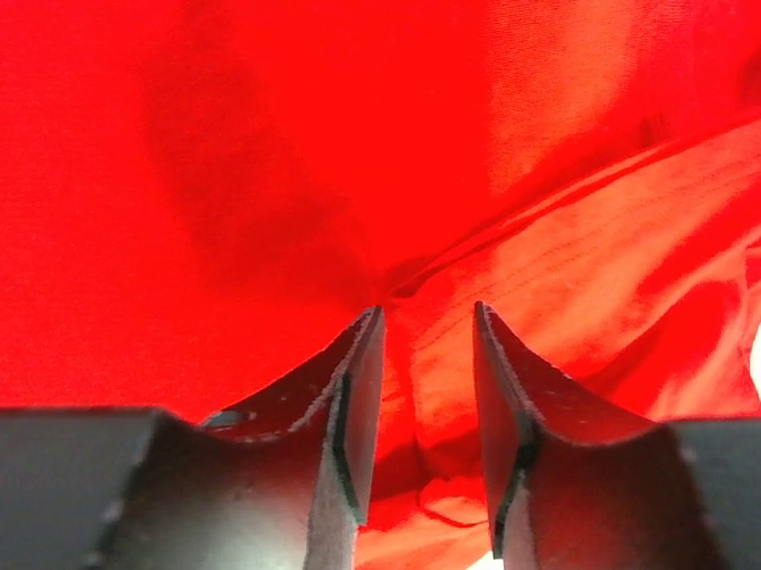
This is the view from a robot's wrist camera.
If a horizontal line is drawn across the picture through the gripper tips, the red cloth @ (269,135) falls above it.
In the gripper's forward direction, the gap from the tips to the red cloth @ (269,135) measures 18 mm.
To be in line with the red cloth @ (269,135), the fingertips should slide 36 mm left.
